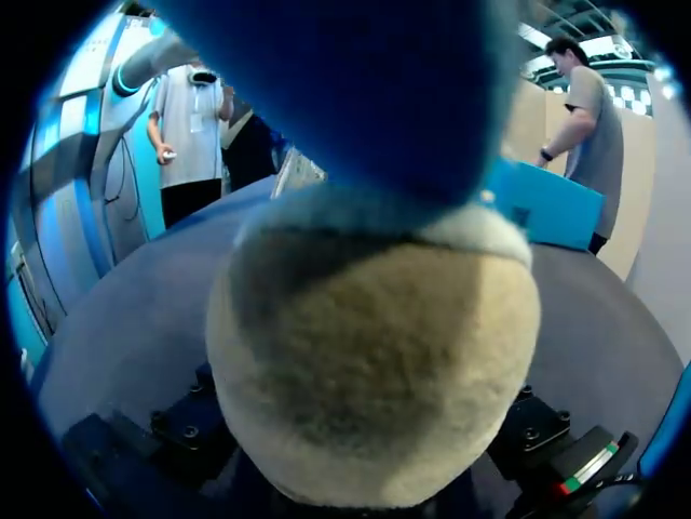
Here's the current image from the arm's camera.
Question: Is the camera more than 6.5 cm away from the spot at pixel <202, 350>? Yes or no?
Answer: Yes

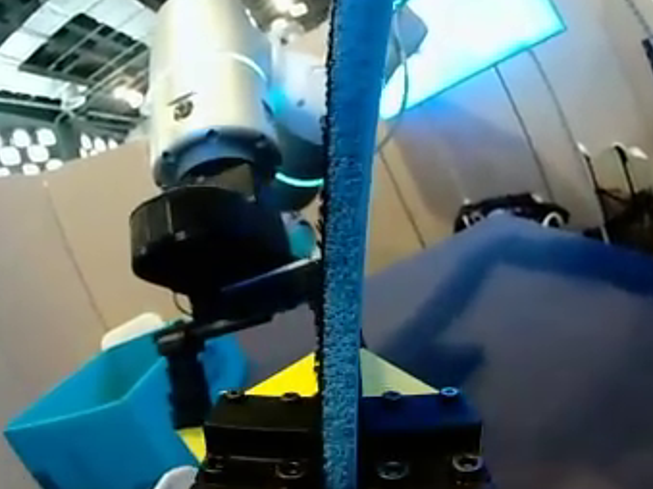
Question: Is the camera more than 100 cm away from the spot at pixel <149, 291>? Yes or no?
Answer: Yes

